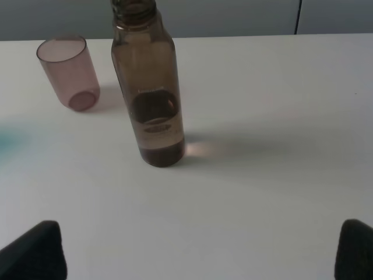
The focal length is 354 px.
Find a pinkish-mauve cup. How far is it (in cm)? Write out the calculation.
Pixel: (69, 72)
Edges: (58, 38), (80, 111)
Apparent span = √((80 - 58)² + (111 - 38)²) = 76 px
Physical span ≈ 11.7 cm
Depth = focal length × physical span / apparent span = 354 × 11.7 / 76 = 54.5 cm
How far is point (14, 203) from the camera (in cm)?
46.4
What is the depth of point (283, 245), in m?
0.413
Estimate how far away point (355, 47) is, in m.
0.654
